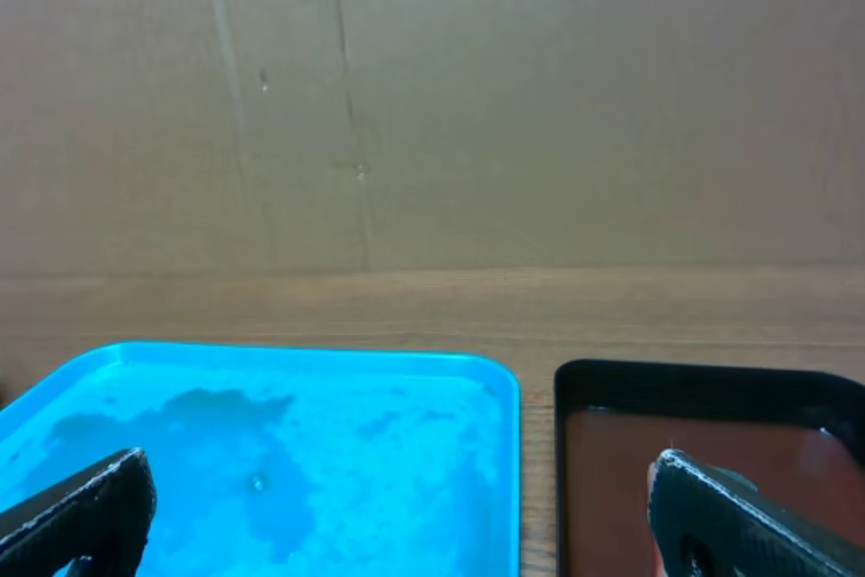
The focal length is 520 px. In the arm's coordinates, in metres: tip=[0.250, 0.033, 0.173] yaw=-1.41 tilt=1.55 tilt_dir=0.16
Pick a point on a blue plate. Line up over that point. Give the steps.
Blue plate: at (333, 454)
Spot straight below the gripper: below the picture
Offset right in the picture: about -0.064 m
Offset up in the picture: about 0.204 m
Picture right, in the arm's axes = (cos(yaw), sin(yaw)) = (cos(-1.41), sin(-1.41)) = (0.160, -0.987)
Picture up, in the arm's axes = (-sin(yaw), cos(yaw)) = (0.987, 0.160)
Move = offset right * picture right + offset up * picture up = -0.064 * (0.160, -0.987) + 0.204 * (0.987, 0.160) = (0.191, 0.096) m
New position = tip + move = (0.250, 0.033) + (0.191, 0.096) = (0.441, 0.129) m
Distance to move = sqrt(0.191^2 + 0.096^2) = 0.214 m
Lined up before the move (within 0.02 m)? 0.214 >= 0.02, so no
